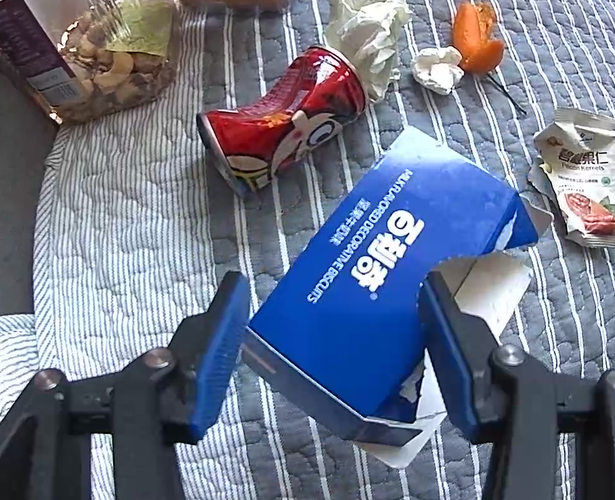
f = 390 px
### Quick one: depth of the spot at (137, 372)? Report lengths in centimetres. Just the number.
7.6

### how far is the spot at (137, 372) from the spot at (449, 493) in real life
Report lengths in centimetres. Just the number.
19.9

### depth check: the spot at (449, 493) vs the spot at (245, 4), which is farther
spot at (245, 4)

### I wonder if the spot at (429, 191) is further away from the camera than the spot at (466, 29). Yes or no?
No

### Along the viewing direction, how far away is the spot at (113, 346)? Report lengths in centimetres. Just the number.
19.9

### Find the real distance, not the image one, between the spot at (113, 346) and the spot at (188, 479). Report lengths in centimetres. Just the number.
8.6

